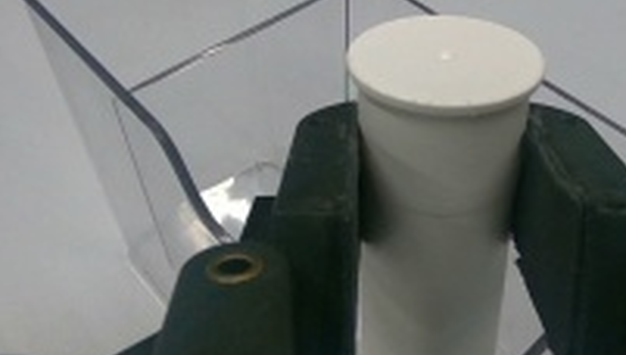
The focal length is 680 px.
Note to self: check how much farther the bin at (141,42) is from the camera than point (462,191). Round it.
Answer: Close to 8 cm.
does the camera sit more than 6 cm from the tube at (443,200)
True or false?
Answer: True
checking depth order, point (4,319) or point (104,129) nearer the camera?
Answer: Should be point (104,129).
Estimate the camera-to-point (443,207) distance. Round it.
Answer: Its depth is about 9 cm.
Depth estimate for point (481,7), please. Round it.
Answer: It's roughly 30 cm from the lens.
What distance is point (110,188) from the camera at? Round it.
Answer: Roughly 18 cm.
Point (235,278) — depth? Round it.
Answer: 7 cm.
